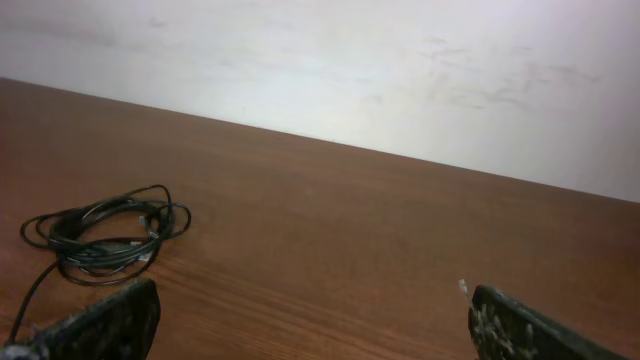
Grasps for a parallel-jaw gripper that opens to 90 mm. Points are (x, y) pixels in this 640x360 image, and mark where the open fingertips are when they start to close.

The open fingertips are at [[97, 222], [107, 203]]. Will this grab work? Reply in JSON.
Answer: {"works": true}

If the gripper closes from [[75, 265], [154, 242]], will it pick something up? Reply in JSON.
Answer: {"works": false, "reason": "slips"}

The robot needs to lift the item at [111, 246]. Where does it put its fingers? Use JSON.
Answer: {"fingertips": [[36, 253], [84, 240]]}

